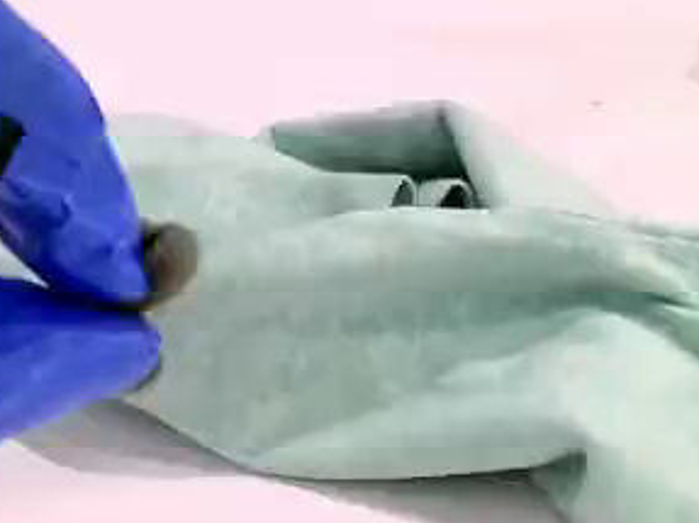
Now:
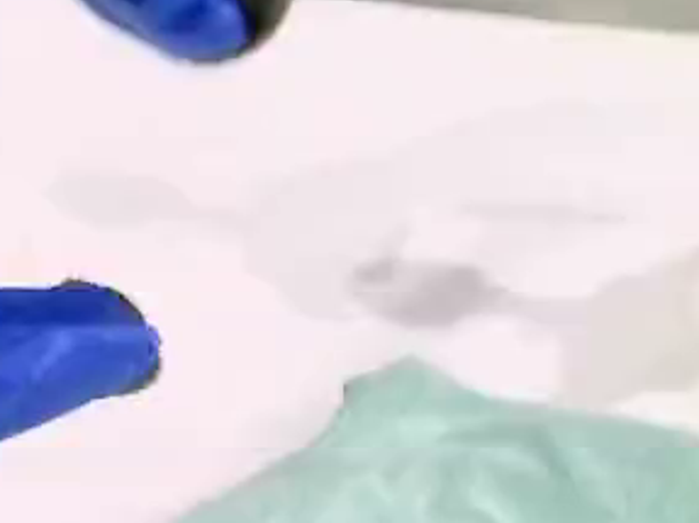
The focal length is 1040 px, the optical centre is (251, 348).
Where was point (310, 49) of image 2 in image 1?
[375, 16]
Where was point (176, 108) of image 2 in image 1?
[220, 55]
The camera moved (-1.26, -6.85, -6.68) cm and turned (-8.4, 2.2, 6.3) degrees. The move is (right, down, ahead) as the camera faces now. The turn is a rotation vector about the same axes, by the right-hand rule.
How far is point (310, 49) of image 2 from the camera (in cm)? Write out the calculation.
Match in image 1: (375, 16)
Lens distortion: too large to triangulate
Estimated depth: about 48.1 cm
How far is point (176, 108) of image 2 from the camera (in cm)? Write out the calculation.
Match in image 1: (220, 55)
Lens distortion: too large to triangulate
Estimated depth: about 46.2 cm
